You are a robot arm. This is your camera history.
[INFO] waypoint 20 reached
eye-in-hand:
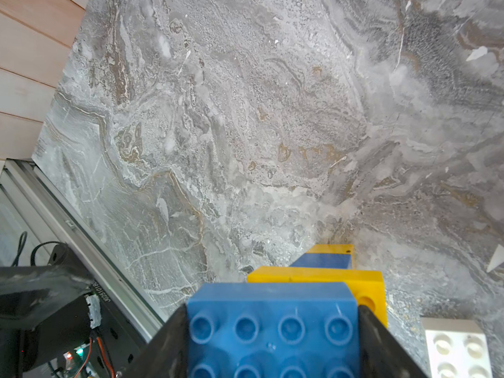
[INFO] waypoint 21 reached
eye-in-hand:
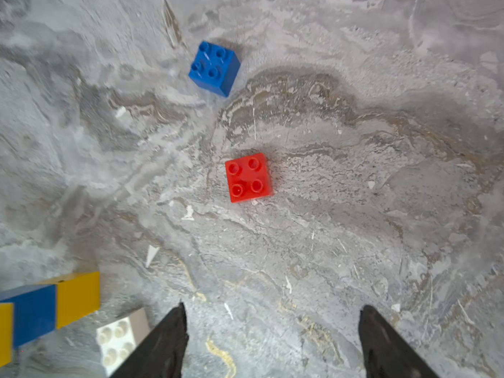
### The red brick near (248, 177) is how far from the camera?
Maybe 0.193 m.

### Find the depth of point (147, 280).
That's 0.231 m.

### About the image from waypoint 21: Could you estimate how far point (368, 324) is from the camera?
I'd say 0.087 m.

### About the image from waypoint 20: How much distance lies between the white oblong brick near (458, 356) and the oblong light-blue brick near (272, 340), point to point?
They're about 0.142 m apart.

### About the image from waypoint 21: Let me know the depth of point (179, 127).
Maybe 0.234 m.

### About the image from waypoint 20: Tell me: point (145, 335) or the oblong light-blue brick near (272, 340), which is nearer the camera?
The oblong light-blue brick near (272, 340) is the nearer one.

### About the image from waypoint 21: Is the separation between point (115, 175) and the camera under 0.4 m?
Yes.

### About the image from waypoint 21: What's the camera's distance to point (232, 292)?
Maybe 0.209 m.

